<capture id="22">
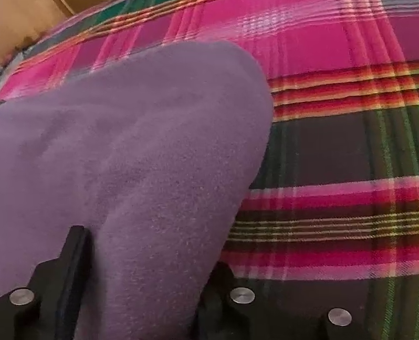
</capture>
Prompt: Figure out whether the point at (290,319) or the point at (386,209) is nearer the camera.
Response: The point at (290,319).

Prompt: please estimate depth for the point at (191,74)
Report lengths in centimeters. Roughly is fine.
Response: 14 centimetres.

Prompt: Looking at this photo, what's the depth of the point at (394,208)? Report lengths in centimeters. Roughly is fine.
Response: 12 centimetres.

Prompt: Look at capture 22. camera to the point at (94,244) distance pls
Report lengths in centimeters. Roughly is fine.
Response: 10 centimetres.

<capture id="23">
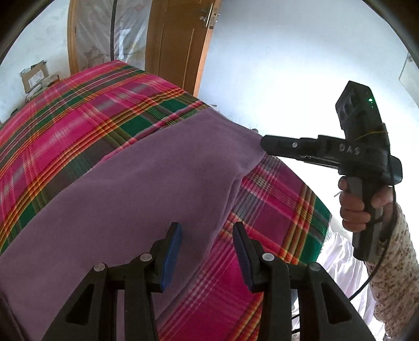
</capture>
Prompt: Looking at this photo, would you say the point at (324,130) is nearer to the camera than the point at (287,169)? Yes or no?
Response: No.

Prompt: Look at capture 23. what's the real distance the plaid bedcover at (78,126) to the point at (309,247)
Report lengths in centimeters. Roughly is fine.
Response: 37 centimetres.

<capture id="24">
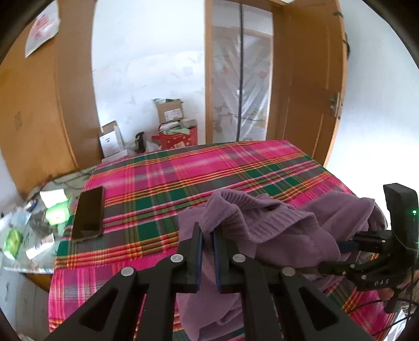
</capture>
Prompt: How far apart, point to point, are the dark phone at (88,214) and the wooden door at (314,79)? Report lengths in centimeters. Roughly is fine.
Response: 154 centimetres.

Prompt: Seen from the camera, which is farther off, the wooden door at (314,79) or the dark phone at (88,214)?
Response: The wooden door.

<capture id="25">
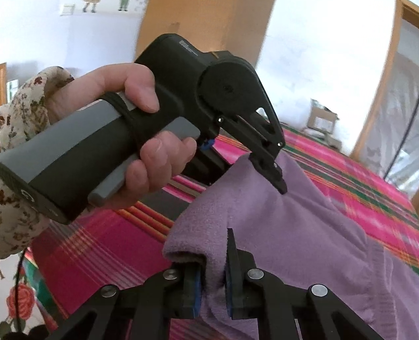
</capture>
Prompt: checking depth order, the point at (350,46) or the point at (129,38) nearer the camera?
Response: The point at (350,46).

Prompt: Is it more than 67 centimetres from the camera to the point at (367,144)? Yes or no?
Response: Yes.

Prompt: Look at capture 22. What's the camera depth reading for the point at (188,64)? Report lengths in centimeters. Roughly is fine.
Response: 14 centimetres.

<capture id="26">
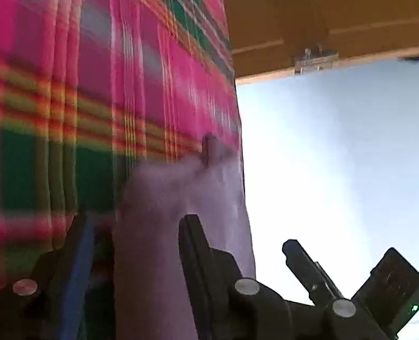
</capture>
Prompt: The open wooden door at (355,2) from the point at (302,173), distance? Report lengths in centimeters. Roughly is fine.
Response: 76 centimetres.

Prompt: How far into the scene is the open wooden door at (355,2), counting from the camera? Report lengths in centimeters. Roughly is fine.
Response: 114 centimetres.

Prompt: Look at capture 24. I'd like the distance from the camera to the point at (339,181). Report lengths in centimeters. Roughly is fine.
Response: 39 centimetres.

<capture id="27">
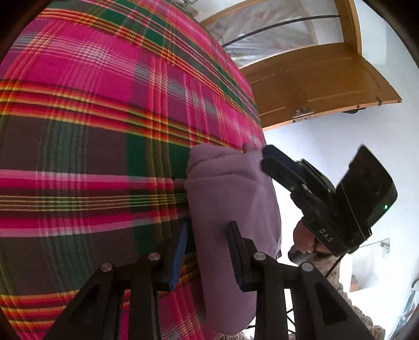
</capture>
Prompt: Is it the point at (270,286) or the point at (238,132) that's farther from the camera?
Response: The point at (238,132).

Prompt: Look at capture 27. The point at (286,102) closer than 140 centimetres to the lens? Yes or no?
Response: Yes.

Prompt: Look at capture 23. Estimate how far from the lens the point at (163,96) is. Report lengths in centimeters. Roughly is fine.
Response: 25 centimetres.

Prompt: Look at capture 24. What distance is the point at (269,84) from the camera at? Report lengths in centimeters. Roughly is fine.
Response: 158 centimetres.

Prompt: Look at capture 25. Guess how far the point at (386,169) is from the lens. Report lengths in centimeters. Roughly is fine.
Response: 140 centimetres.

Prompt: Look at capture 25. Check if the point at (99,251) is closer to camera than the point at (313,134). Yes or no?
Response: Yes.

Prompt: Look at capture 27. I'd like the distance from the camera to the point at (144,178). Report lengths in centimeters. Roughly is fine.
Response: 13 centimetres.

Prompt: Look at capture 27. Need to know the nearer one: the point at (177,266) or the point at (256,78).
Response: The point at (177,266).

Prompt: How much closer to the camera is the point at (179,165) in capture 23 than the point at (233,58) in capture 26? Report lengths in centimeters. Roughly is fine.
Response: 104 centimetres.

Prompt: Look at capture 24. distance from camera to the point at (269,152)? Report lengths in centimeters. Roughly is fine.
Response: 53 centimetres.

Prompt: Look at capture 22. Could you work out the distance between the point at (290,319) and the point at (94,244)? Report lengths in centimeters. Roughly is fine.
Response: 7 centimetres.

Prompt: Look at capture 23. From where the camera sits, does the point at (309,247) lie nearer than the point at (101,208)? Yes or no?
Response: No.

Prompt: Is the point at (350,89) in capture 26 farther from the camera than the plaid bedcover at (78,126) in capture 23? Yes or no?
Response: Yes.

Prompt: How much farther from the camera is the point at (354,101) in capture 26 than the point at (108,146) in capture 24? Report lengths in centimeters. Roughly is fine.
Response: 22 centimetres.

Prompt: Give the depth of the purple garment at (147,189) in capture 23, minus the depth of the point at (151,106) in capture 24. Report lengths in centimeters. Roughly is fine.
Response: -106 centimetres.

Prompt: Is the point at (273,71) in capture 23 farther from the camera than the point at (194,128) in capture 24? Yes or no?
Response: No.

